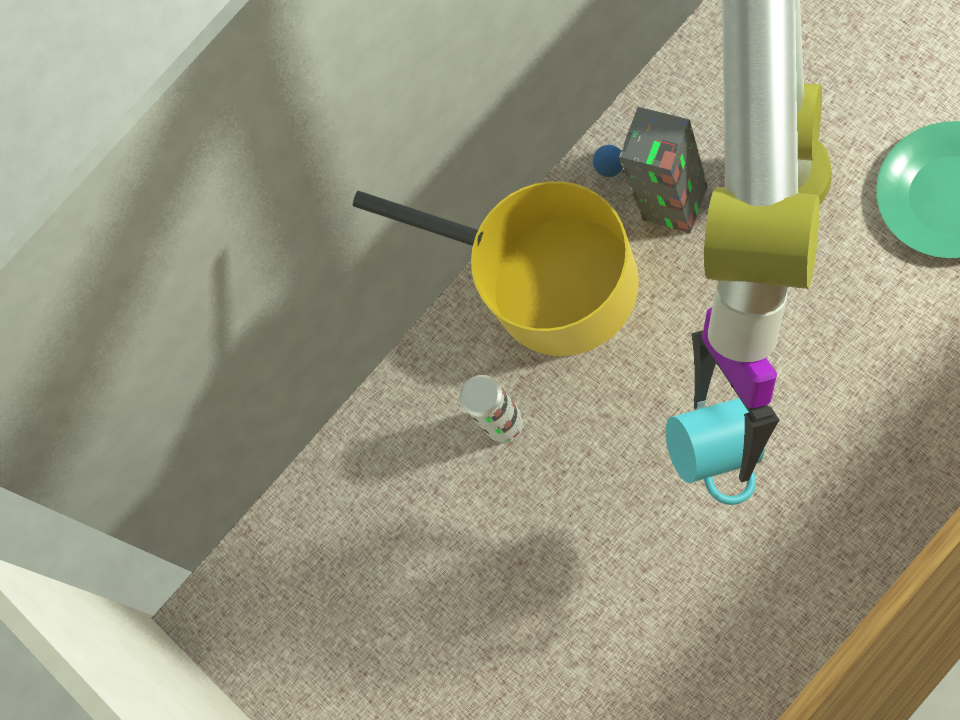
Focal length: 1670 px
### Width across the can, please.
My estimate is 0.05m.

